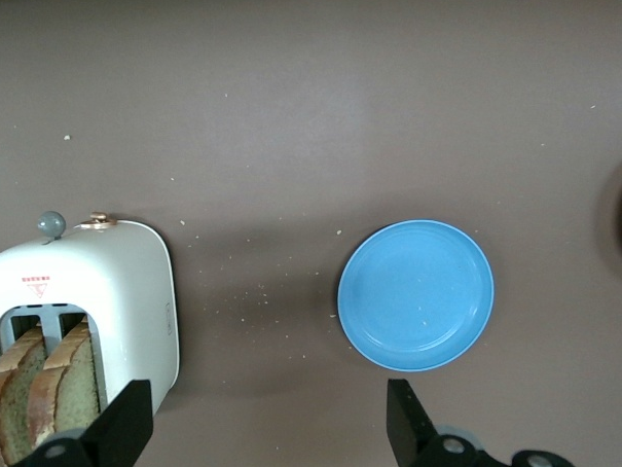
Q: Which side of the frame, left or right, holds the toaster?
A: left
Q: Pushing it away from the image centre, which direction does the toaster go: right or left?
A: left
